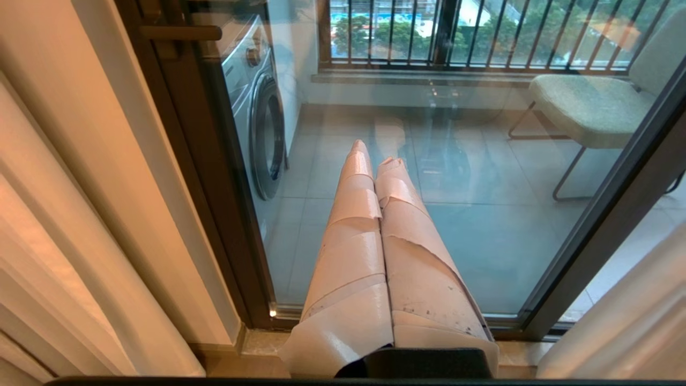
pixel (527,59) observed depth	0.583 m.
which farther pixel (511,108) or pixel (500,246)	Pixel (500,246).
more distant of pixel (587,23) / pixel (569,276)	Pixel (569,276).
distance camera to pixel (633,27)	0.541 m.
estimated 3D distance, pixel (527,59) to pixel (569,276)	0.683 m.
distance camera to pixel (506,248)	0.908 m.
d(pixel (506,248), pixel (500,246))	0.017 m.
